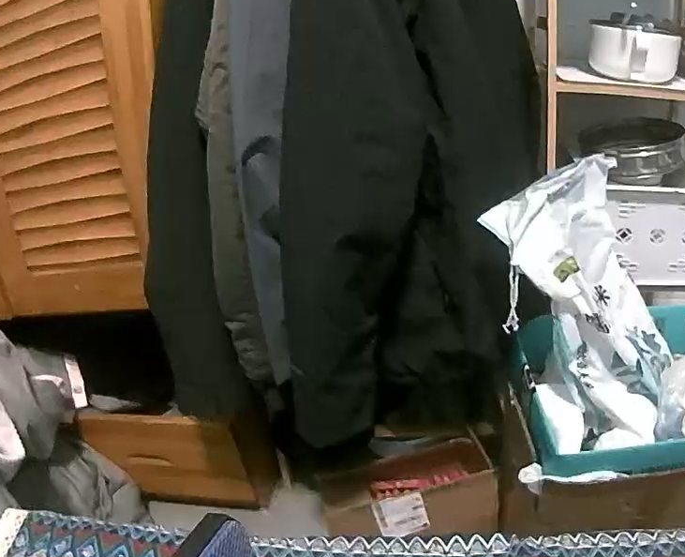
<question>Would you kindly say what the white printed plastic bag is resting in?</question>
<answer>It is resting in a teal plastic bin.</answer>
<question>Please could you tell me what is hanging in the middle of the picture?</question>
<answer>Dark jackets or coats</answer>
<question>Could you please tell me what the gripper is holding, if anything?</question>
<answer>The gripper doesn't appear to be holding anything in this view.</answer>
<question>So which is further, the wooden shelf located at (639, 1) or the spot at pixel (610, 296)?</question>
<answer>wooden shelf located at (639, 1)</answer>
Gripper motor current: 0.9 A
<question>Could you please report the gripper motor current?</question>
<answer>The gripper motor current is 0.9 A.</answer>
<question>How far would I have to move to get from the spot at pixel (395, 320) to the wooden shelf located at (639, 1) in a straight line (mm)? Roughly is fine. Digits only.</question>
<answer>772</answer>
